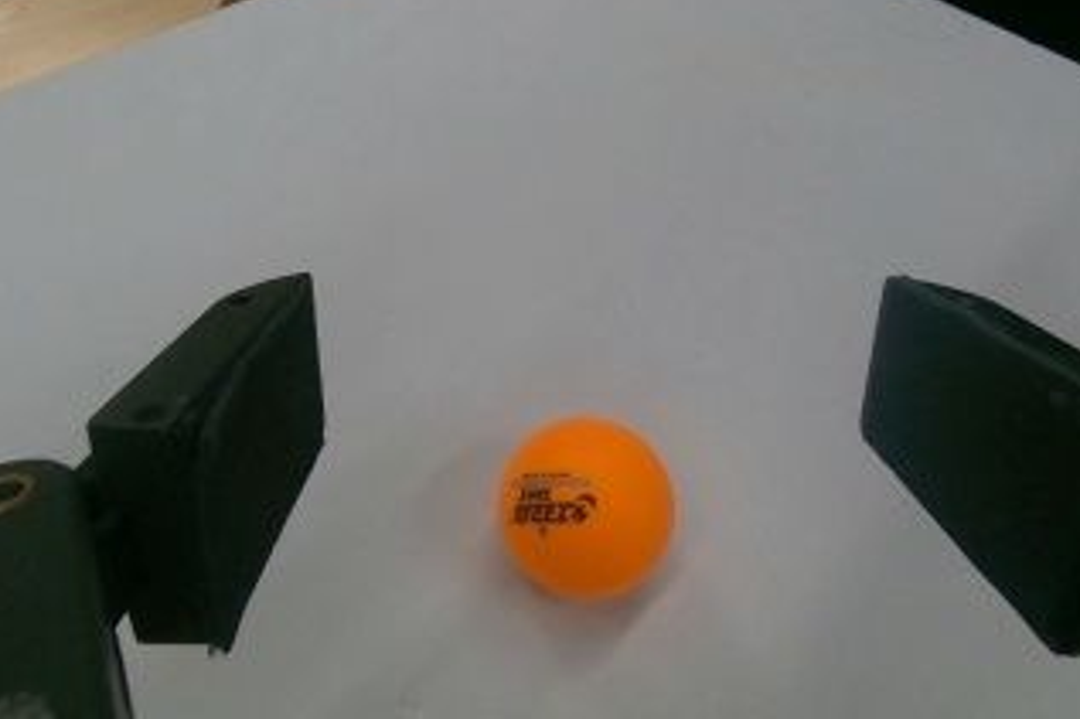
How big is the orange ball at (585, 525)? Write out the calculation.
Real size: about 3.8 cm
Endpoints: (585, 420), (585, 598)
Size in pixels = 598 - 420 = 178 px
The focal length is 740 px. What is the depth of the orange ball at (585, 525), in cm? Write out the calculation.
Distance from the camera = focal length * real size / size in pixels = 740 * 3.8 / 178 = 15.8 cm
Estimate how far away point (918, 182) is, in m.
0.284
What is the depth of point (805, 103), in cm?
30.7
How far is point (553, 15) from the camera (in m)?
0.329
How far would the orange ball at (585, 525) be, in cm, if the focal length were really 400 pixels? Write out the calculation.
Distance from the camera = focal length * real size / size in pixels = 400 * 3.8 / 178 = 8.5 cm
